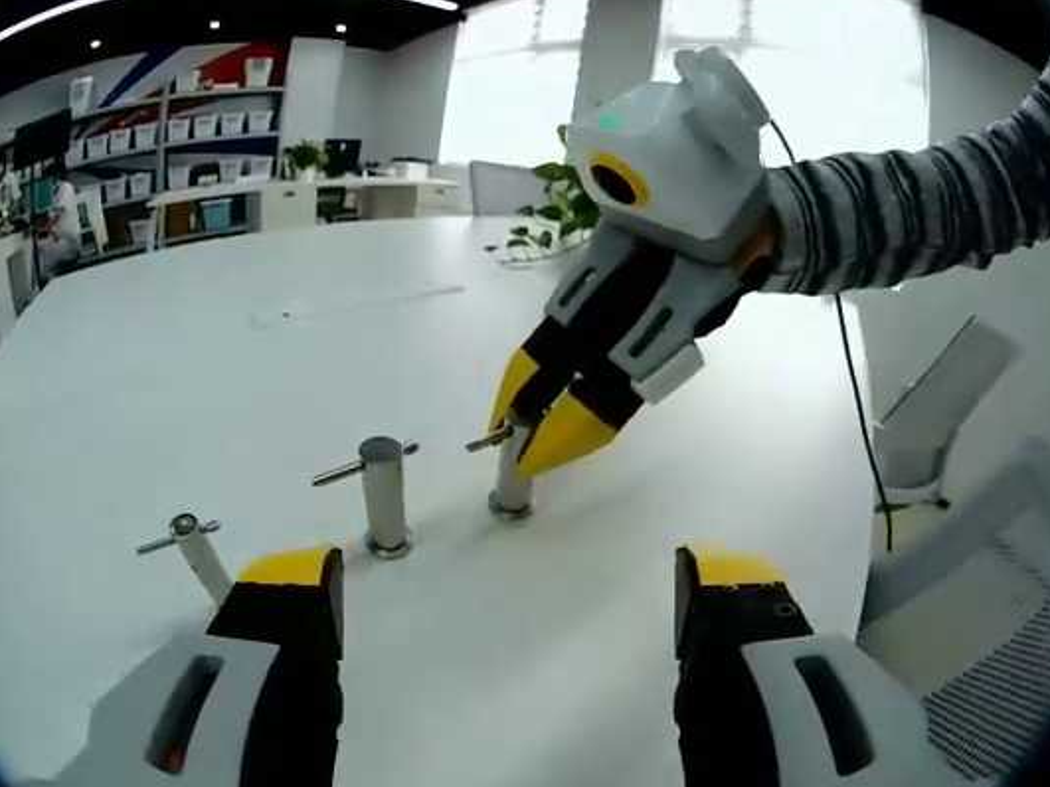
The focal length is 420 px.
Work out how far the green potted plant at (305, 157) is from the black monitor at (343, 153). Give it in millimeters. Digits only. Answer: 583
